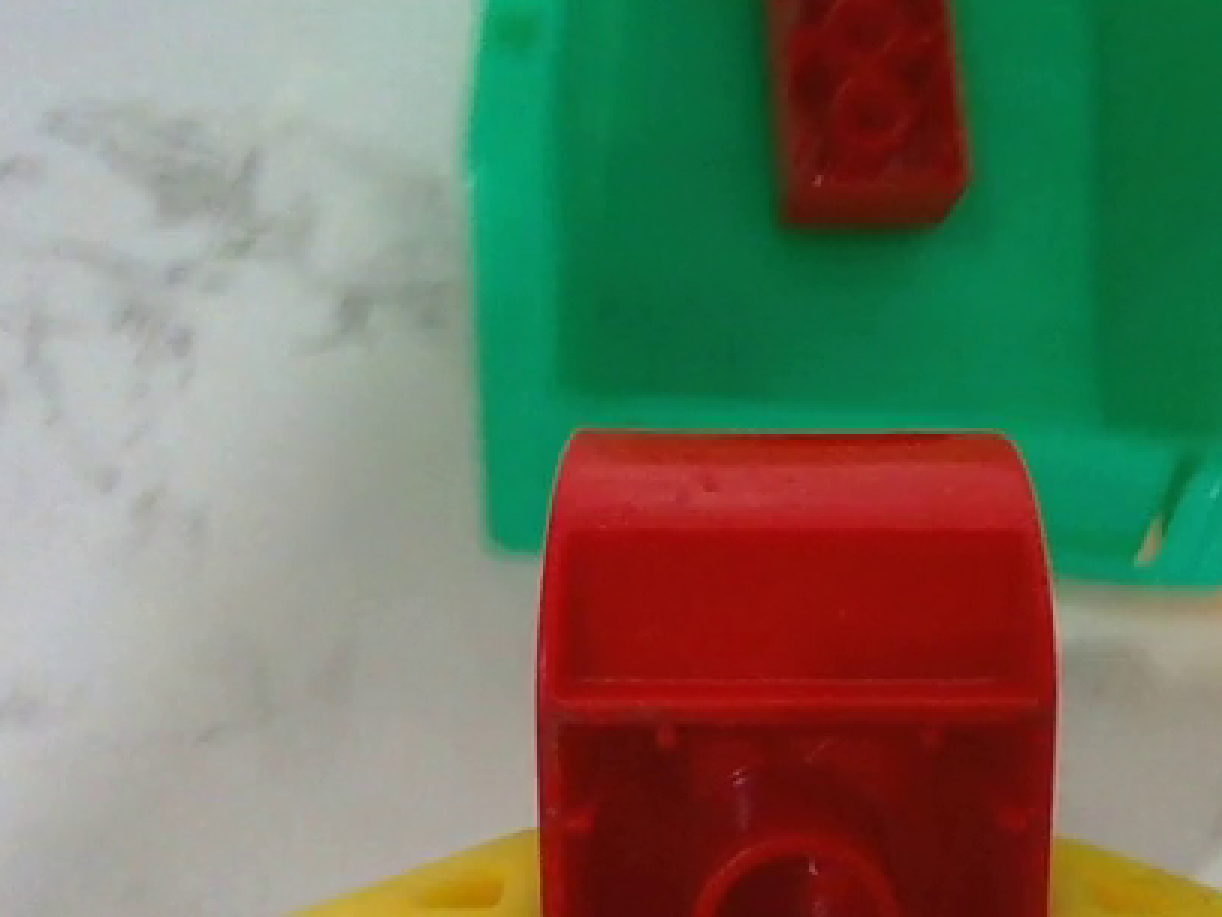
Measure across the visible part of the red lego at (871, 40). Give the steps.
Real size ≈ 3.3 cm
Endpoints: (772, 49), (952, 34)
Size in the image = √((952 - 772)² + (49 - 34)²) = 181 px
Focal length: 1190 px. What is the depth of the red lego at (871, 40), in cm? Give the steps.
Depth = focal length · real size / size in the image = 1190 · 3.3 / 181 = 21.7 cm
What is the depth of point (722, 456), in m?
0.080
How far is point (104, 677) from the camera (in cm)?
19.5
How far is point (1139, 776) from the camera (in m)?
0.219
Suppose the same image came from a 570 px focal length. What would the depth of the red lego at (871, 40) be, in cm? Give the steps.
Depth = focal length · real size / size in the image = 570 · 3.3 / 181 = 10.4 cm
